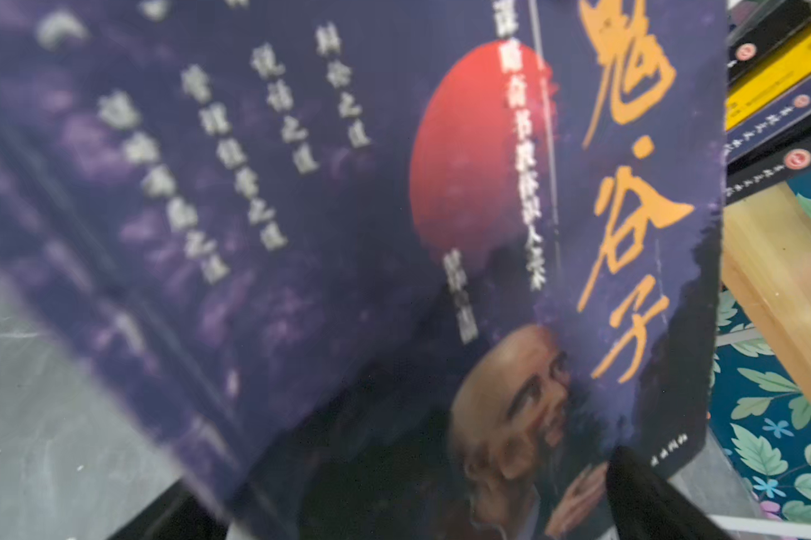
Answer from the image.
(1) If I crop the image to keep only what lies right of the gripper, will the yellow label at (773, 77) still be in the crop?
Solution: Yes
(2) Filling the blank in 'the book at (335, 178) is to the ___ of the yellow label at (773, 77)', which word makes it false, left or right?
Solution: Right
(3) In a top-to-bottom list of what's in the photo, would the book at (335, 178) be placed ahead of the yellow label at (773, 77)?
Solution: No
(4) Would the yellow label at (773, 77) take up less of the picture if it were relocated to the book at (335, 178)'s position?
Solution: No
(5) Sorting objects by depth in ascending order, with depth measured from the camera, which comes last, the book at (335, 178) or the yellow label at (773, 77)?
Solution: The yellow label
